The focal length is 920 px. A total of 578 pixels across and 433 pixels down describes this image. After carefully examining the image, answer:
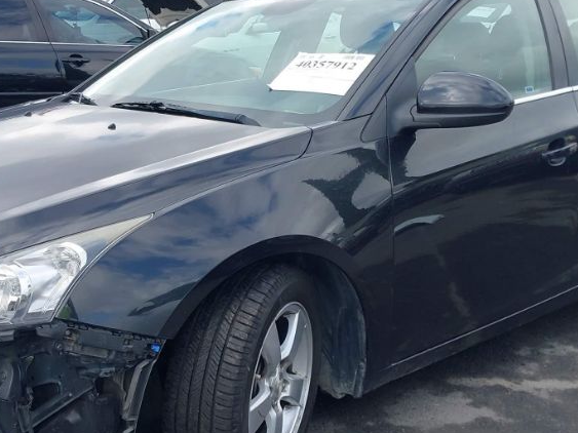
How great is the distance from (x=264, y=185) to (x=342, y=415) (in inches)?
47.4

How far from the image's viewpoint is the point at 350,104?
316cm

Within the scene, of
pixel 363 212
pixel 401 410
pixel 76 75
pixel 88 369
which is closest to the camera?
pixel 88 369

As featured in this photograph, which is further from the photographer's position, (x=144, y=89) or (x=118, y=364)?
(x=144, y=89)

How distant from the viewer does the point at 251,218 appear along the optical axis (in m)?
2.70

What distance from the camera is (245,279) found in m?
2.74

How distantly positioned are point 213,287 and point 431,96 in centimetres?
107

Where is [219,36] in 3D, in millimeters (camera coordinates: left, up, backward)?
(308, 792, -4046)

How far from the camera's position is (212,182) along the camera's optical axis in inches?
107

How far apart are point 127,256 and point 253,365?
0.50 meters

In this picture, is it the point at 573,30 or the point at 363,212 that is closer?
the point at 363,212

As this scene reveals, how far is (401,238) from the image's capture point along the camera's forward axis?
10.3 feet

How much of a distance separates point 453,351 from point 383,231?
0.71m

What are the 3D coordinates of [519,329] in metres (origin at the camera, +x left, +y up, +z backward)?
(-1.12, -0.55, -4.51)

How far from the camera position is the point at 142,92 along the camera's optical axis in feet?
12.4

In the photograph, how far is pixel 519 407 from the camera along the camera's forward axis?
367cm

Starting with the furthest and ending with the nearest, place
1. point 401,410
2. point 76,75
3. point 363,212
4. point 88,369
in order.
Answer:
point 76,75, point 401,410, point 363,212, point 88,369

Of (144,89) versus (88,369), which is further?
(144,89)

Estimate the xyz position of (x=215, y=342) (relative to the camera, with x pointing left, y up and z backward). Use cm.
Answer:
(21, -36, -263)

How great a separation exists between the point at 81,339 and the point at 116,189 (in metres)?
0.47

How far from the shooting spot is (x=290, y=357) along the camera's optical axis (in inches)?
118

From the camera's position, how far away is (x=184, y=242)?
8.41 ft

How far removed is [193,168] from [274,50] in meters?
1.14
